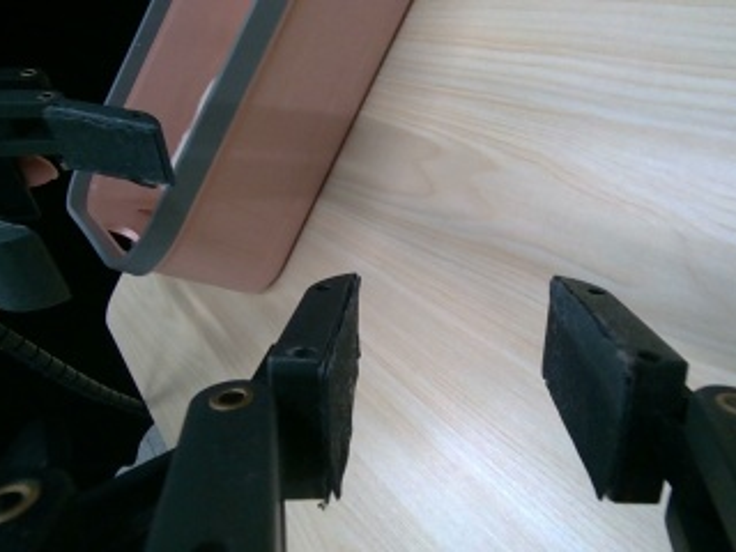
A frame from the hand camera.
Seen from the camera, of the spot at [631, 77] and the spot at [675, 249] the further one is the spot at [631, 77].
Of the spot at [730, 357] and the spot at [3, 284], the camera is farther from the spot at [730, 357].
By my estimate, the spot at [502, 472] is 18.8 centimeters from the camera.
The spot at [454, 415] appears at a camera distance of 21.0 centimeters.
The spot at [146, 104] lies at roughly 40.7 centimeters from the camera.
The distance separating the spot at [675, 249] and the spot at [3, 284] is roughly 19.8 centimeters.
